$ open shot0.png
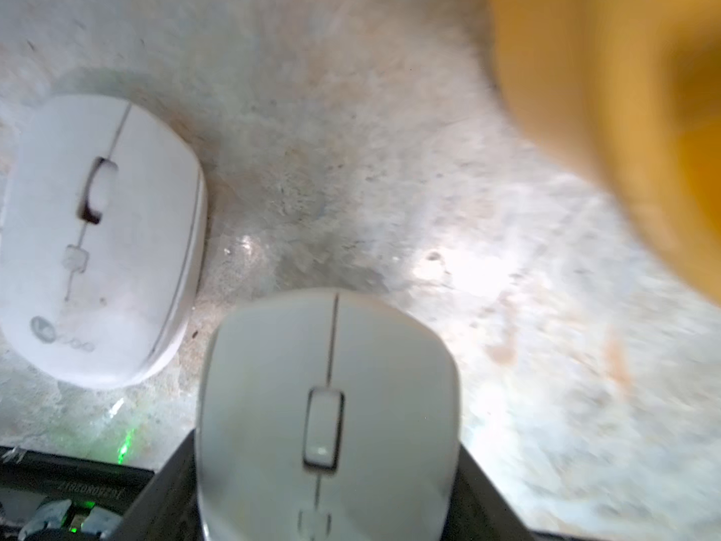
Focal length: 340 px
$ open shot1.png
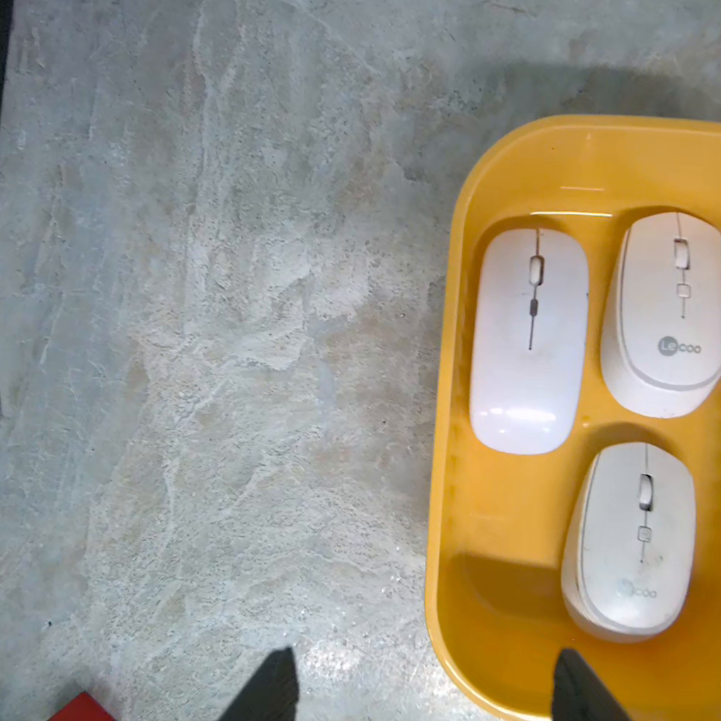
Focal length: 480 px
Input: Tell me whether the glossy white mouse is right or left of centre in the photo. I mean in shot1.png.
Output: right
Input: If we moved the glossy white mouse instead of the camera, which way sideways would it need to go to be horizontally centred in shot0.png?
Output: right
